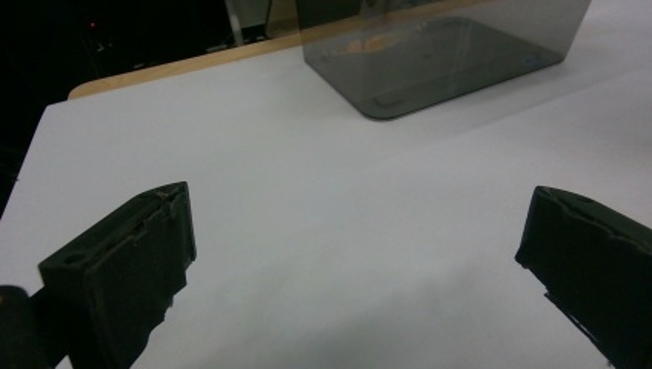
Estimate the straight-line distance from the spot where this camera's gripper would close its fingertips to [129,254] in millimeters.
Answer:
68

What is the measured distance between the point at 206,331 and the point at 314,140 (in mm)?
155

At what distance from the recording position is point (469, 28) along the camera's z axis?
0.250 m

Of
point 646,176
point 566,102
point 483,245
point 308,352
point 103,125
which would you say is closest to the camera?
point 308,352

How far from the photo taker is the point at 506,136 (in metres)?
0.249

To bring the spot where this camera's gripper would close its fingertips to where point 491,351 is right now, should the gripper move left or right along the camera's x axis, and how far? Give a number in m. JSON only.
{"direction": "right", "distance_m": 0.062}

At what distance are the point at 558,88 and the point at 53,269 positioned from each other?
35.9 cm

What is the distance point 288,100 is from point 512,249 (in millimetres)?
221

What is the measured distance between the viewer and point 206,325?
162 millimetres

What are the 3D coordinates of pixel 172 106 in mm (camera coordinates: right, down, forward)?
(-148, -75, 321)

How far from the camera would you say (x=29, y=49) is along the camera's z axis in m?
1.055

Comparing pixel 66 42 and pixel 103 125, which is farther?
pixel 66 42

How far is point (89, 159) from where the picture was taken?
0.883 ft

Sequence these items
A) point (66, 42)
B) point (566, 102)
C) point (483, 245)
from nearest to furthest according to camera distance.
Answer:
point (483, 245)
point (566, 102)
point (66, 42)

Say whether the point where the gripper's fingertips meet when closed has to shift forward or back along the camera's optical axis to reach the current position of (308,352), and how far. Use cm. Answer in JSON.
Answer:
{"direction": "forward", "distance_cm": 3.5}

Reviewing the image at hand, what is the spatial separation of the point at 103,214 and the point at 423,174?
216 millimetres

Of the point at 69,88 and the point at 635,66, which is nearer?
the point at 635,66

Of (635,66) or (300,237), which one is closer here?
(300,237)

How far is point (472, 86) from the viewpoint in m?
0.290

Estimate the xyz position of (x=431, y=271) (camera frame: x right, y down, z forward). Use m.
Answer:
(0.055, 0.045, 0.173)

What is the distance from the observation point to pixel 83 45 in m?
1.117

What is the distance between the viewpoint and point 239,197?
0.735ft

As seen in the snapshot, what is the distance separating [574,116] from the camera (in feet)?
0.856

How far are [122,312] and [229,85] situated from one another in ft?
1.028

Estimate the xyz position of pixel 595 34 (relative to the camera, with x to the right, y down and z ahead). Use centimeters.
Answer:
(29.7, -16.6, 36.5)

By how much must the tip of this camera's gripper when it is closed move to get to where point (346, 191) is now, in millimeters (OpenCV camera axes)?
(4, -3, 107)

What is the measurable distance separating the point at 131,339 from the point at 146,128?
27.1 cm
